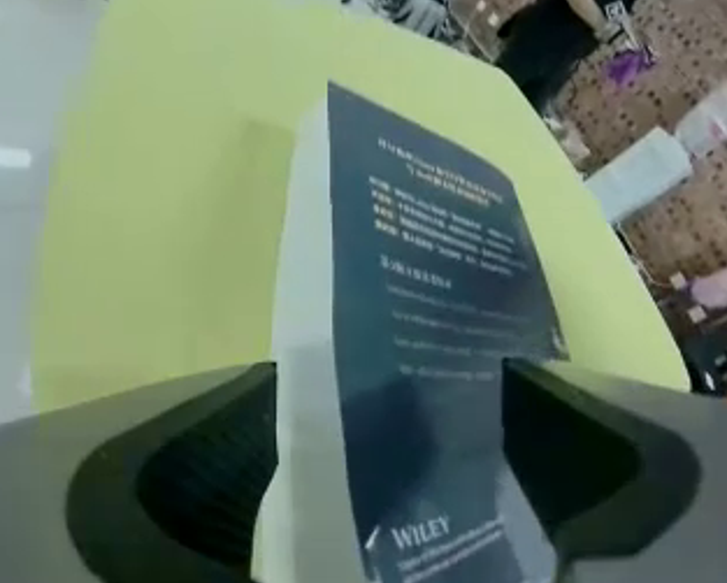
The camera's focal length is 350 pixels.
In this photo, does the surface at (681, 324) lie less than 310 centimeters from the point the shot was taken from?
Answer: yes
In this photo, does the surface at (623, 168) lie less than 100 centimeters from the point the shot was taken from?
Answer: no
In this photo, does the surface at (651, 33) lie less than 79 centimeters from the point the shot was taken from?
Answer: no
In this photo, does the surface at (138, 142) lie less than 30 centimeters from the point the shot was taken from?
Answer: yes
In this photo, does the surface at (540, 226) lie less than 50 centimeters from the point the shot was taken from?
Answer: yes
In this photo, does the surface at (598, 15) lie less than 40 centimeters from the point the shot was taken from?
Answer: no
